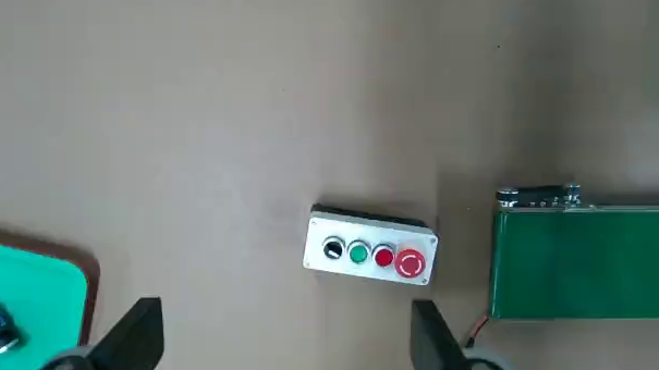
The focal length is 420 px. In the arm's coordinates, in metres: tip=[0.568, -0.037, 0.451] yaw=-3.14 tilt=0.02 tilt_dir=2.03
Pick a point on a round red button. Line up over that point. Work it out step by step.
Round red button: at (411, 263)
Going straight down, the gripper lands at: (309, 159)
Error right in the picture ≈ 0.130 m
Error up in the picture ≈ -0.124 m
Picture right, in the arm's axes = (cos(yaw), sin(yaw)) = (cos(-3.14), sin(-3.14)) = (-1.000, -0.002)
Picture up, in the arm's axes = (-sin(yaw), cos(yaw)) = (0.002, -1.000)
Move = error right · picture right + error up · picture up = 0.130 · (-1.000, -0.002) + (-0.124) · (0.002, -1.000) = (-0.130, 0.124) m
New position = tip + move = (0.568, -0.037) + (-0.130, 0.124) = (0.438, 0.087) m
Length of the move = √((-0.130)² + 0.124²) = 0.180 m
Already lined up (within 0.02 m)? 0.180 ≥ 0.02, so no
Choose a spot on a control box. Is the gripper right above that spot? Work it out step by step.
Control box: at (348, 242)
Going straight down, the gripper lands at: (309, 159)
Error right in the picture ≈ 0.051 m
Error up in the picture ≈ -0.102 m
Picture right, in the arm's axes = (cos(yaw), sin(yaw)) = (cos(-3.14), sin(-3.14)) = (-1.000, -0.002)
Picture up, in the arm's axes = (-sin(yaw), cos(yaw)) = (0.002, -1.000)
Move = error right · picture right + error up · picture up = 0.051 · (-1.000, -0.002) + (-0.102) · (0.002, -1.000) = (-0.051, 0.102) m
New position = tip + move = (0.568, -0.037) + (-0.051, 0.102) = (0.517, 0.065) m
Length of the move = √((-0.051)² + 0.102²) = 0.114 m
Lined up (within 0.02 m)? 0.114 ≥ 0.02, so no
